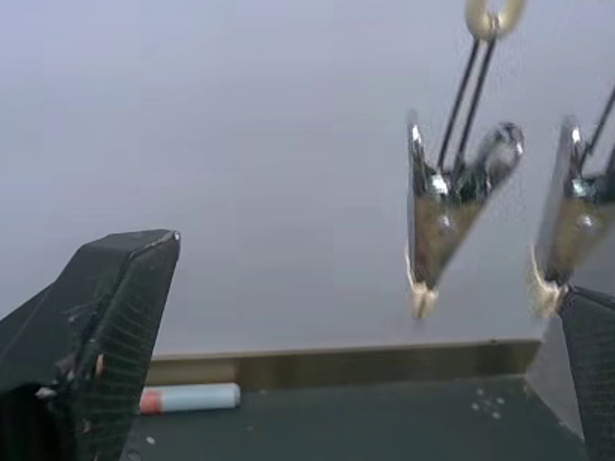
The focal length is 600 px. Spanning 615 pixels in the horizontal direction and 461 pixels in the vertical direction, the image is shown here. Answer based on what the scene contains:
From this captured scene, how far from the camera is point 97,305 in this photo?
72 millimetres

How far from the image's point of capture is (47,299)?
0.074 meters

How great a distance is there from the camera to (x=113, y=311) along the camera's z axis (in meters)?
0.072

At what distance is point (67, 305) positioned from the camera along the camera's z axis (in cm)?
7.2

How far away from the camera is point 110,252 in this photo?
83 millimetres

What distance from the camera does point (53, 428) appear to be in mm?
64

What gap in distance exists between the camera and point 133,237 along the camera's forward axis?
0.095m

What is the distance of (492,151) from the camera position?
159 millimetres
